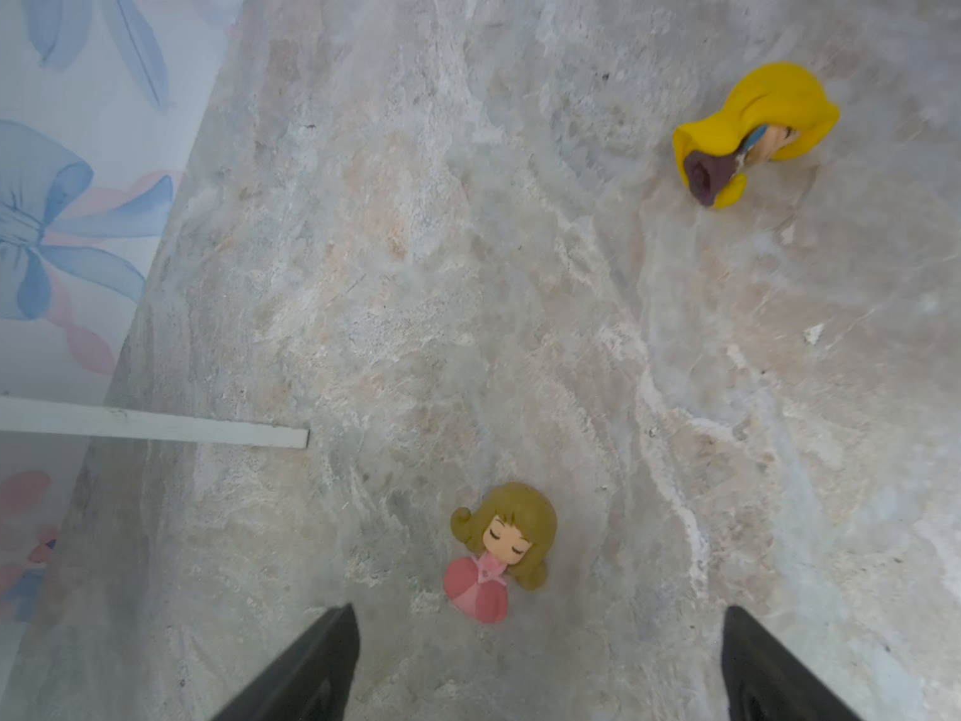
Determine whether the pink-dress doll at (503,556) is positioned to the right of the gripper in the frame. no
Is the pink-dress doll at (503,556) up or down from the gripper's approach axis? down
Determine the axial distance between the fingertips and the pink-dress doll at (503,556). around 7.1 cm
